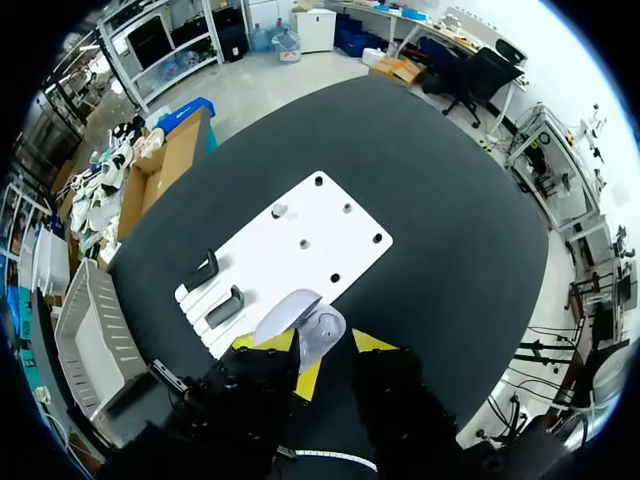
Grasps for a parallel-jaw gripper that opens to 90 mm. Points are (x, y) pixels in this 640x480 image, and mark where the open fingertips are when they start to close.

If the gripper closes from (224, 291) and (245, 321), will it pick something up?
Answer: Yes

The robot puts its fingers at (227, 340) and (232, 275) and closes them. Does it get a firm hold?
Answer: Yes

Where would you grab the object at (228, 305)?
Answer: [[221, 297], [240, 322]]

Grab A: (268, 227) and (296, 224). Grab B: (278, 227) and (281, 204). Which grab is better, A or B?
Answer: B

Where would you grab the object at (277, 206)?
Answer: [[271, 216], [293, 214]]

